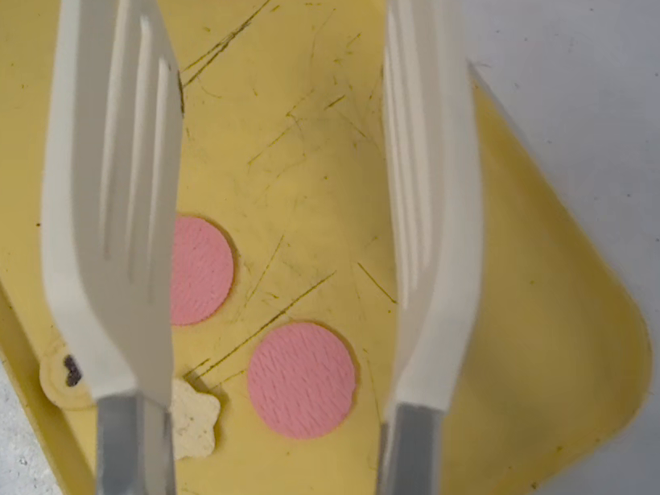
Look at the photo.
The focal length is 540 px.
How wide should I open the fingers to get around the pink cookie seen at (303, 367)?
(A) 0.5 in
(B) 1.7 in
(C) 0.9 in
B
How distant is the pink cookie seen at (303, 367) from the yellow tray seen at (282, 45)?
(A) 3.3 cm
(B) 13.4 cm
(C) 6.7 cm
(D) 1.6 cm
B
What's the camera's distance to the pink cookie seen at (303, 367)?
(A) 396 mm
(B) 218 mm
B
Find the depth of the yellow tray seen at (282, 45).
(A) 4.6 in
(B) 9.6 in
B
